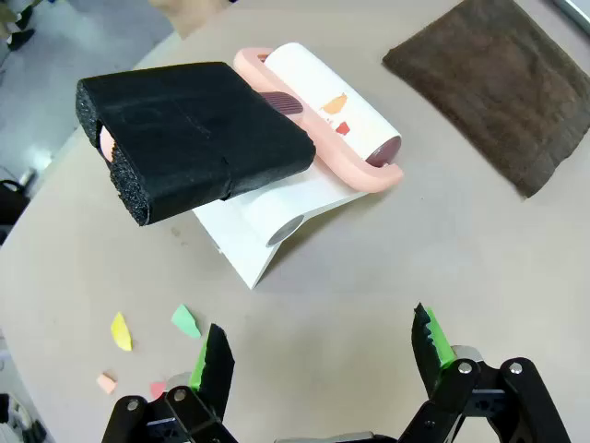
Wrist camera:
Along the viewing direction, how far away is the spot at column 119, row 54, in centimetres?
127.3
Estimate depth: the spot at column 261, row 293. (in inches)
9.6
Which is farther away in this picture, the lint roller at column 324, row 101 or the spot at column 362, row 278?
spot at column 362, row 278
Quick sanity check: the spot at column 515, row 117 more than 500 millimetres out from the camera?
no
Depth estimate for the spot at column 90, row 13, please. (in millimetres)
1324
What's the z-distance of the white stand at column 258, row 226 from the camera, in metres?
0.156
